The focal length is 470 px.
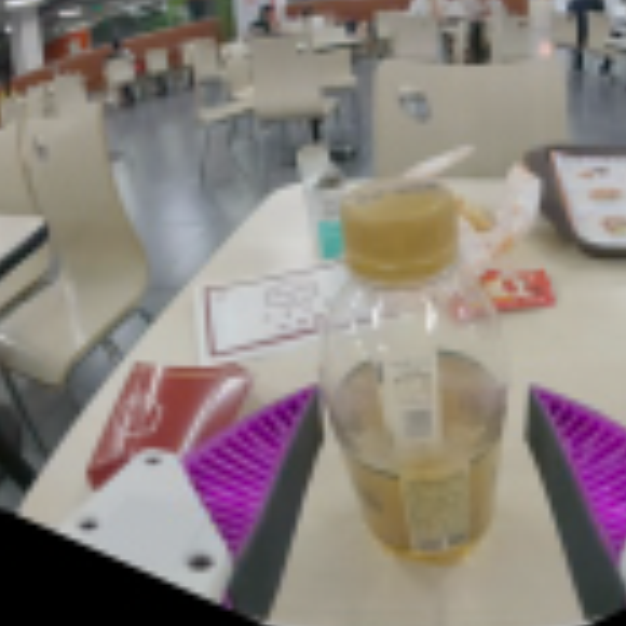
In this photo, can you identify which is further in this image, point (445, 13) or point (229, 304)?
point (445, 13)

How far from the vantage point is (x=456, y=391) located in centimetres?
12.0

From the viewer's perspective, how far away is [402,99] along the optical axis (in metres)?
0.73

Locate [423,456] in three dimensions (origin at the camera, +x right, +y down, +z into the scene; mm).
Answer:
(29, 42, 128)

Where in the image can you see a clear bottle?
(418, 439)

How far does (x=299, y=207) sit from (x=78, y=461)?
394mm

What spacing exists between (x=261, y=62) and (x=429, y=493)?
221.6 centimetres

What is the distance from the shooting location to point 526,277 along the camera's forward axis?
36.1cm

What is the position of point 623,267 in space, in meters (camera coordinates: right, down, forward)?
(0.272, -0.032, 0.353)

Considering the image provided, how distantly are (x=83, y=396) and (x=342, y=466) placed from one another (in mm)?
1464

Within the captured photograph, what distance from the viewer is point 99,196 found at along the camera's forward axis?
0.98 metres

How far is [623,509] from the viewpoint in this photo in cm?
7.6

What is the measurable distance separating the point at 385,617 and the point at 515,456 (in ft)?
0.39

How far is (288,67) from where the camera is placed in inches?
77.36

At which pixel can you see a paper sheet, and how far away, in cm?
(277, 304), 40.5 cm

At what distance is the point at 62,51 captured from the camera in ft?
19.31

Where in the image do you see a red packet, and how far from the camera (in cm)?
(159, 418), 27.8 cm

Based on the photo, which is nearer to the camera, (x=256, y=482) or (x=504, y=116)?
(x=256, y=482)

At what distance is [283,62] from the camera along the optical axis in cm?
195.9

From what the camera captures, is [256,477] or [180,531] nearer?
[180,531]
